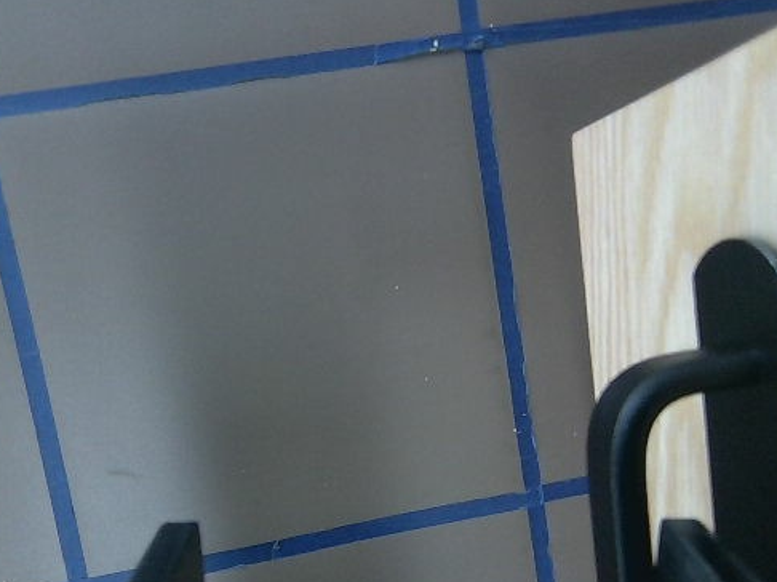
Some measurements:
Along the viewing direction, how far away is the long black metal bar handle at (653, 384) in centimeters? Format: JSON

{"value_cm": 15.1}

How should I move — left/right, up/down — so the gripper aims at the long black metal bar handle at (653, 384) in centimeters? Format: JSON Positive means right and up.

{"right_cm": 4.5, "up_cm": 3.4}

